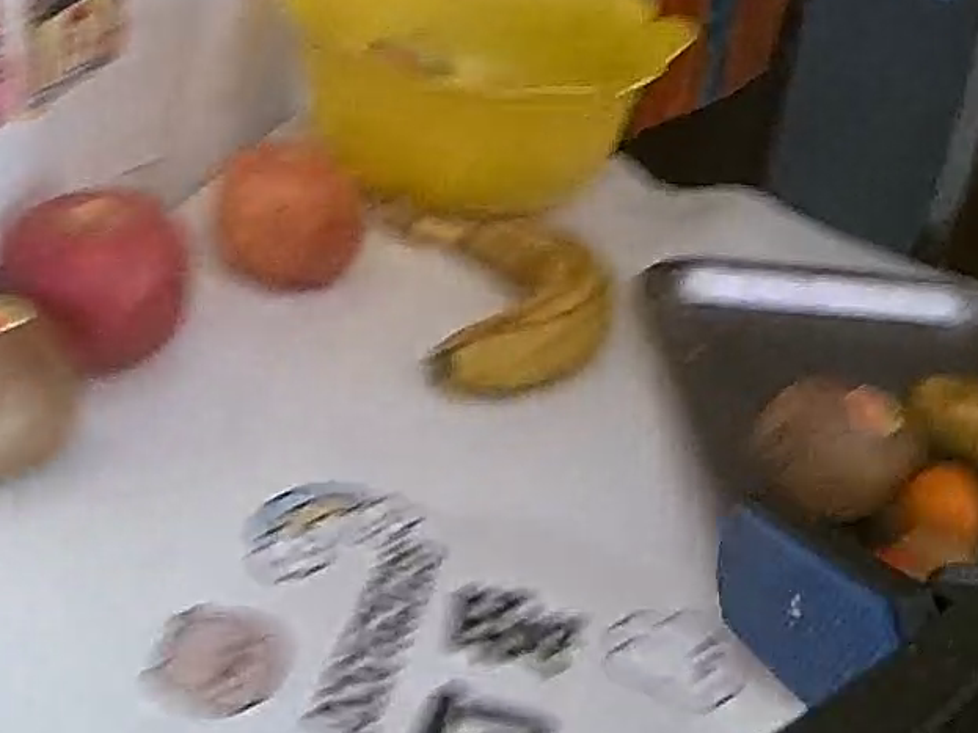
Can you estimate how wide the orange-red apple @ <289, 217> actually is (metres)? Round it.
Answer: Approximately 0.07 metres.
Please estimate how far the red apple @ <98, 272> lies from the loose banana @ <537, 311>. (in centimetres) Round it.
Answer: I get 17 centimetres.
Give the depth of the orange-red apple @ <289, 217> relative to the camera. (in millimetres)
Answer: Looks like 483 millimetres.
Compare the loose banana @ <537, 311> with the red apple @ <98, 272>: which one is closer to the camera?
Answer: It looks like the red apple is nearer.
